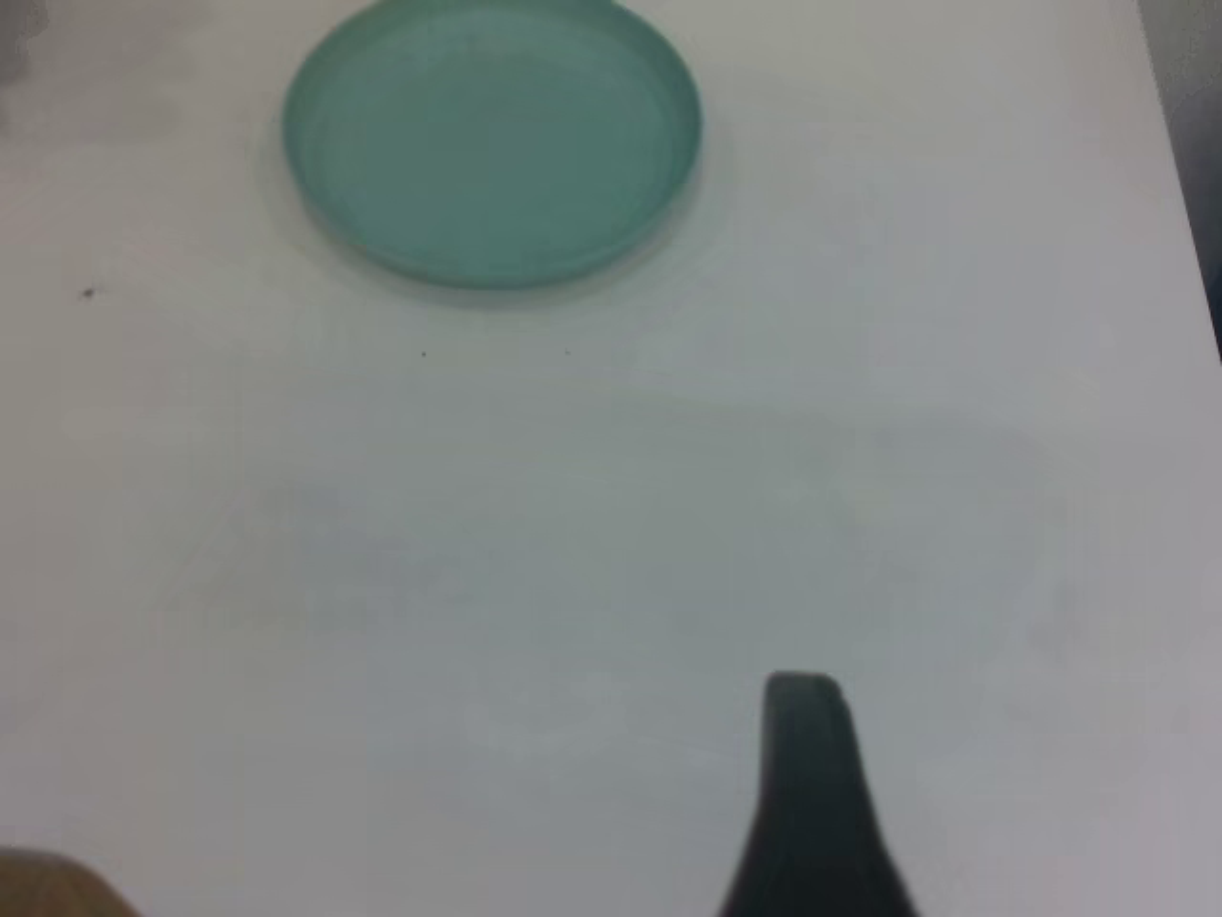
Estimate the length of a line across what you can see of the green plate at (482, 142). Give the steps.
Physical size ~ 20.1 cm
Opposite edges: (285, 144), (699, 144)
Size in the image = 699 - 285 = 414 px
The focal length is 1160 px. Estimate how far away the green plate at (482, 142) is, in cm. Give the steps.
Distance = focal length * physical size / size in the image = 1160 * 20.1 / 414 = 56.3 cm
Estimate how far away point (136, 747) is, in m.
0.43
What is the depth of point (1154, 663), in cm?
45.2
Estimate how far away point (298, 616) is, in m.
0.45
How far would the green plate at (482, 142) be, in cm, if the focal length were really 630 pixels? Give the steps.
Distance = focal length * physical size / size in the image = 630 * 20.1 / 414 = 30.6 cm
